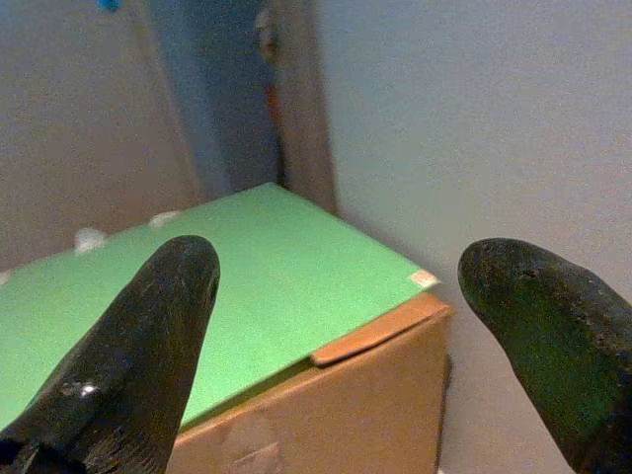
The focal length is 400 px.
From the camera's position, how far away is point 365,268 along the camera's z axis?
20.18 inches

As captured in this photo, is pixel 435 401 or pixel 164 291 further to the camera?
pixel 435 401

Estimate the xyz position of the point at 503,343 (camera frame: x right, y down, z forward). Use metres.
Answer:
(0.042, 0.025, 0.089)

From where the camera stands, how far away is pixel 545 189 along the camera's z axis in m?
0.323

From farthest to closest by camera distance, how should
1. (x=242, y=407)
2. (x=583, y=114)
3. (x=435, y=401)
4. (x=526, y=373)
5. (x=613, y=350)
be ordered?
(x=435, y=401), (x=242, y=407), (x=583, y=114), (x=526, y=373), (x=613, y=350)

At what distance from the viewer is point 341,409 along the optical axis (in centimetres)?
41.0

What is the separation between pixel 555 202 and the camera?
32.0cm

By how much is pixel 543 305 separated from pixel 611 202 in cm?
26.8

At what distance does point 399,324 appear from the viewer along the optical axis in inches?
17.19

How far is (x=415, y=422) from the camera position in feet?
1.618

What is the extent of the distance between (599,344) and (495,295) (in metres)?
0.027

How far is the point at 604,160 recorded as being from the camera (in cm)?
27.5

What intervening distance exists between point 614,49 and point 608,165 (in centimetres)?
7.4

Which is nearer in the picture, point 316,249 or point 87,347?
point 87,347

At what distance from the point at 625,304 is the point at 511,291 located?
0.063 ft

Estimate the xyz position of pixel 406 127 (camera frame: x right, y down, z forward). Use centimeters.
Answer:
(10.1, -11.6, 44.7)

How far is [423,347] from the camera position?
0.442 metres

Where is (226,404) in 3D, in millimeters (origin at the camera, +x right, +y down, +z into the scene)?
(-82, 159, 368)

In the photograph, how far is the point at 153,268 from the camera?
81 mm

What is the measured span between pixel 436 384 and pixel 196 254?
0.463 m

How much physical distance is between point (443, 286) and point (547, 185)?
0.191m

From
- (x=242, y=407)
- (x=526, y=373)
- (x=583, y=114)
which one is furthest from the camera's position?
(x=242, y=407)

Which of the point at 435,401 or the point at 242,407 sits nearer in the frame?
the point at 242,407
